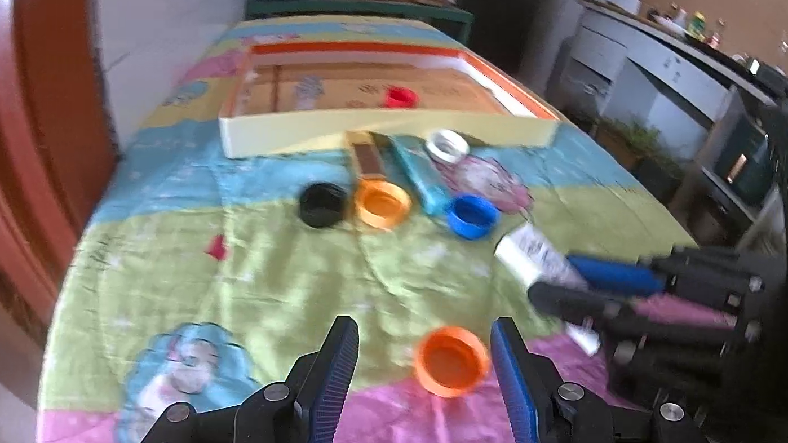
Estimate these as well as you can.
- If this camera image were flipped horizontally twice, which side of the white cap located at (448, 146) would the black cap located at (322, 204) be on: left or right?
- left
- Once the picture is rotated 180 degrees, which would have the smaller top-origin y pixel value, the blue cap located at (472, 216) or the white cap located at (448, 146)?
- the blue cap
- If the camera's near clipping plane were pushed steadily outward, which of the red cap located at (400, 97) or the brown bar would get clipped first?
- the brown bar
